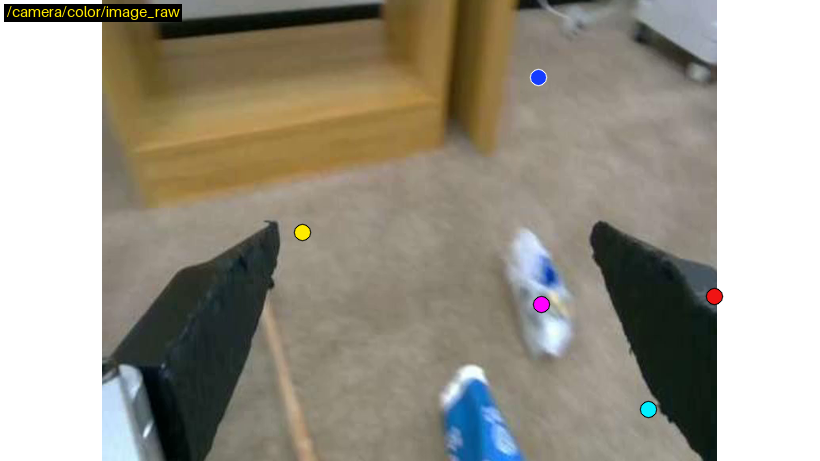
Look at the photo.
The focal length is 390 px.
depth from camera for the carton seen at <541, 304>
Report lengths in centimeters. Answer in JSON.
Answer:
{"estimate_cm": 57.0}
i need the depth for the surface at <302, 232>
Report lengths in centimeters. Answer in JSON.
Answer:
{"estimate_cm": 69.2}
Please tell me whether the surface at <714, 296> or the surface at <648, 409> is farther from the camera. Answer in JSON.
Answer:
{"estimate": "surface at <648, 409>"}
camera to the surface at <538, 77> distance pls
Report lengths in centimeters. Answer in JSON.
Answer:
{"estimate_cm": 116.9}
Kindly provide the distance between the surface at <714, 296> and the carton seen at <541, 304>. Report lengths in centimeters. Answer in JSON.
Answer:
{"estimate_cm": 50.9}
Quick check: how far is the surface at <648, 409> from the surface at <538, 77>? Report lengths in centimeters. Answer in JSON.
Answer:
{"estimate_cm": 81.8}
